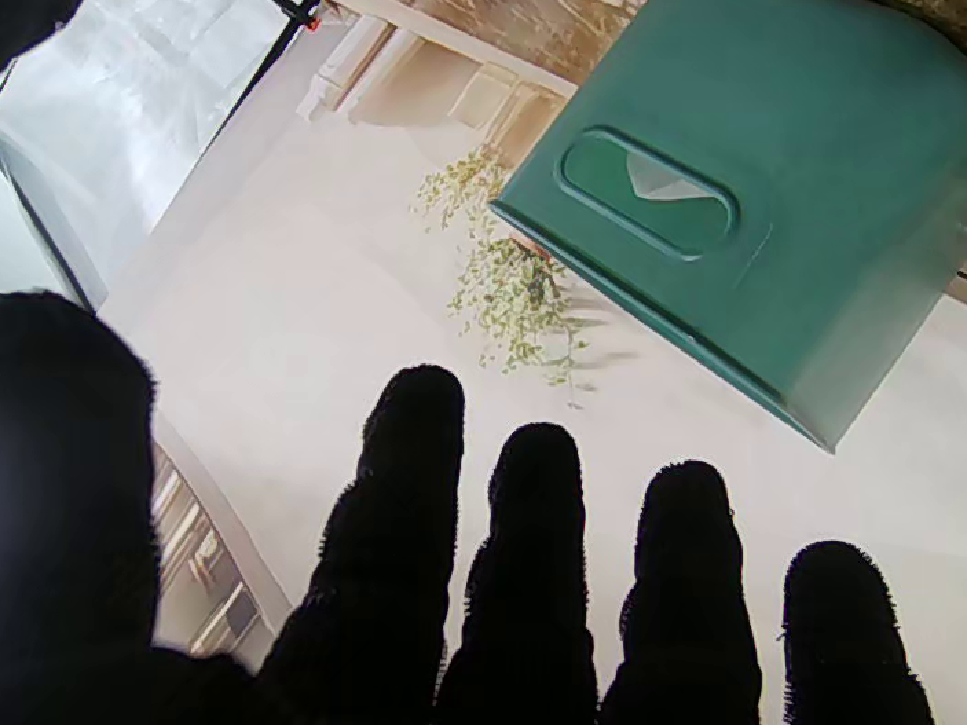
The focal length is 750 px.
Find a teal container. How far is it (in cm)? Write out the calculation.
Pixel: (746, 183)
Edges: (659, 331), (888, 8)
Apparent size = √((888 − 659)² + (331 − 8)²) = 396 px
Physical size ≈ 14.6 cm
Depth = focal length × physical size ÷ apparent size = 750 × 14.6 ÷ 396 = 27.7 cm
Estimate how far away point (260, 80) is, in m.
1.186
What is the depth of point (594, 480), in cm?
68.7
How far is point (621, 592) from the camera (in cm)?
64.7
